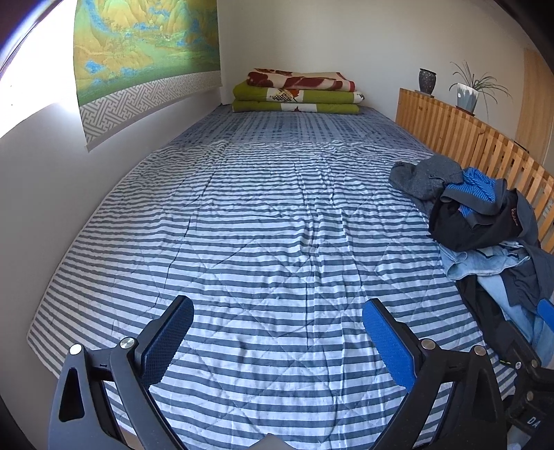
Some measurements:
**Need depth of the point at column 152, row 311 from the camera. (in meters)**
Roughly 0.298 m from the viewpoint.

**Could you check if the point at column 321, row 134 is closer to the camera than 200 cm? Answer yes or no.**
Yes

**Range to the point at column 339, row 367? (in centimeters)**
The point at column 339, row 367 sits about 23.4 cm away.

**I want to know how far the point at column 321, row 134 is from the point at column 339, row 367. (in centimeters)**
91.4 cm

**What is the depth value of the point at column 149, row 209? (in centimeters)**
About 49.5 cm.

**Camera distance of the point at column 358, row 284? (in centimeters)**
Maybe 32.6 cm.

